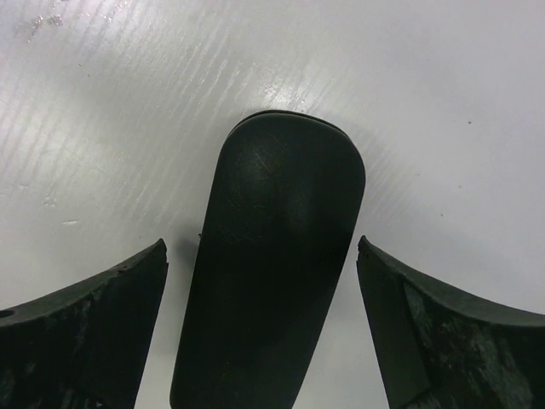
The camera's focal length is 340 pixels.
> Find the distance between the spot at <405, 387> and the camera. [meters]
0.095
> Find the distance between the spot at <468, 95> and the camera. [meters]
0.155
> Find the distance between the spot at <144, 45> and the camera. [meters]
0.132
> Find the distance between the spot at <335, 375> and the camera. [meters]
0.193
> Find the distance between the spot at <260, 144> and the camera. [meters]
0.123
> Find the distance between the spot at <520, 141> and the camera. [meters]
0.165
